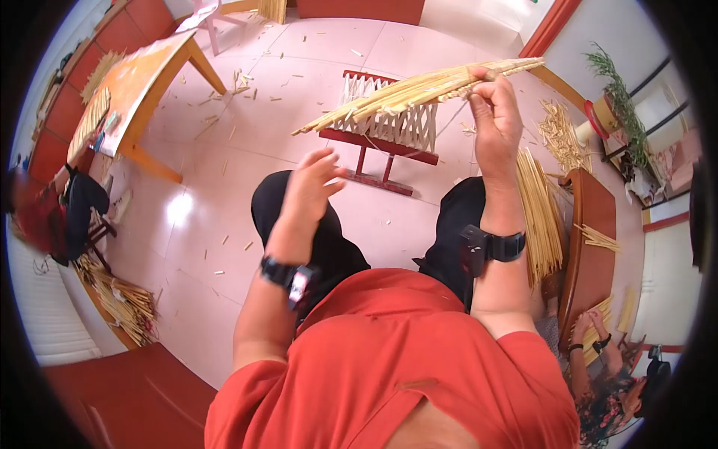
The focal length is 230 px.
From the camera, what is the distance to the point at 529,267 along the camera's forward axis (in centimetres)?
76.4

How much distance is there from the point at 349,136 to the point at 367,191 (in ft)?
0.949

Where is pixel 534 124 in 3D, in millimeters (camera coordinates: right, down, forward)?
(1004, -514, 944)

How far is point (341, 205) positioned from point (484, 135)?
65.8cm

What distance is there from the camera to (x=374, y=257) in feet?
2.676

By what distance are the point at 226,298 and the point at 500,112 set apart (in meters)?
0.974

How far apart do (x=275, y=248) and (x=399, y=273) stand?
0.247 m

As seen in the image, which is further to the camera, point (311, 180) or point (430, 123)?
point (430, 123)

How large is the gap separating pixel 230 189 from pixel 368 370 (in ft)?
2.894

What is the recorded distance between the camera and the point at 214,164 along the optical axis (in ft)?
2.828

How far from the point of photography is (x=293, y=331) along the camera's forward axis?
298mm

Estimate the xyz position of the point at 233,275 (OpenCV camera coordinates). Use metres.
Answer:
(-0.484, 0.234, 0.774)

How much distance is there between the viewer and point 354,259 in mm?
531

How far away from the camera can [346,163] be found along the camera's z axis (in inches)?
35.61

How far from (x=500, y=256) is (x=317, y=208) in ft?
0.894

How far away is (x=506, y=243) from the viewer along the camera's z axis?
25.0 centimetres

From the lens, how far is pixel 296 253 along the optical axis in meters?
0.322

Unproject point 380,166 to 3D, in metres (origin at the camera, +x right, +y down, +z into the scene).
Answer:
(0.084, -0.187, 0.873)

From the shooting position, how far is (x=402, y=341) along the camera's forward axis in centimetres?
23.7
